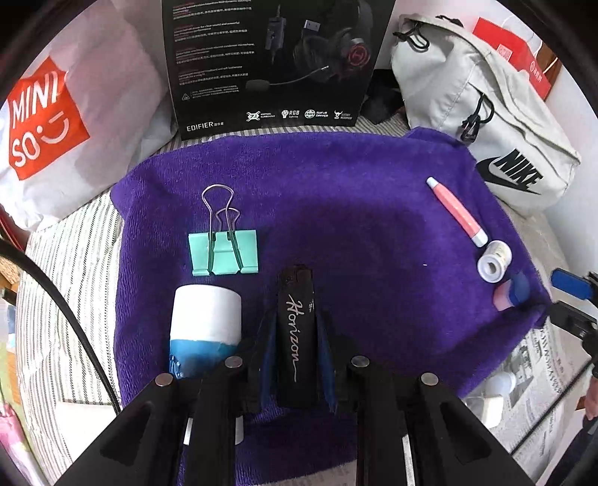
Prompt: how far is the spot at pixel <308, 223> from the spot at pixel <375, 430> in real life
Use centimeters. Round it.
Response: 14 centimeters

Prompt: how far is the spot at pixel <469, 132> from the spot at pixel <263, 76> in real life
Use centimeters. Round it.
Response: 23 centimeters

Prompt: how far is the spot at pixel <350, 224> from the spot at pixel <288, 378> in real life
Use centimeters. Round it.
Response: 11 centimeters

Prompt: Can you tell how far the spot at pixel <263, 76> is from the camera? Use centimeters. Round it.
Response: 17 centimeters from the camera.

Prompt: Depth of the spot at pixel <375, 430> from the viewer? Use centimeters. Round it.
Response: Around 5 centimeters.

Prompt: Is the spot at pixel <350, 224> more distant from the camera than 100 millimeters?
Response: Yes.

